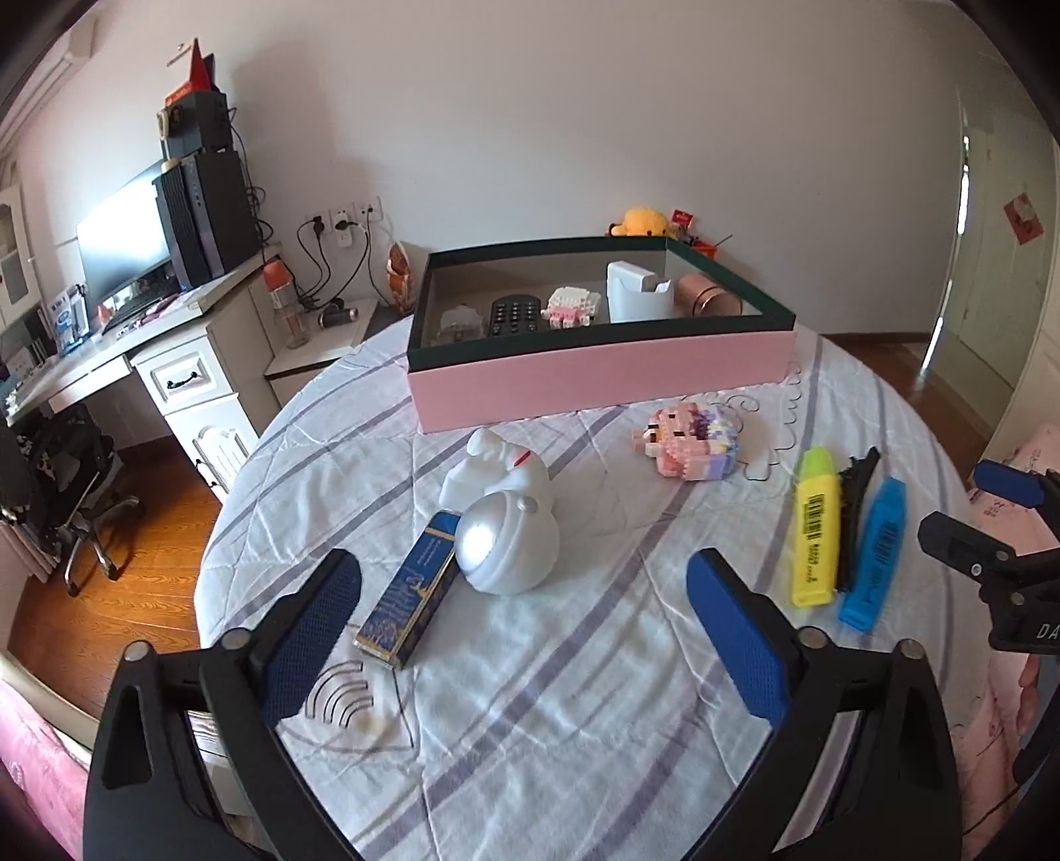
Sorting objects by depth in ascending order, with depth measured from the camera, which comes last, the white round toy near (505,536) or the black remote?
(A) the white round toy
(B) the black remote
(B) the black remote
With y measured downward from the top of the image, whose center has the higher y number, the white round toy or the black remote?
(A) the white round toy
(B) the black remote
(A) the white round toy
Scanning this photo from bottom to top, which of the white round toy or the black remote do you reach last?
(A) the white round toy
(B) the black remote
(B) the black remote
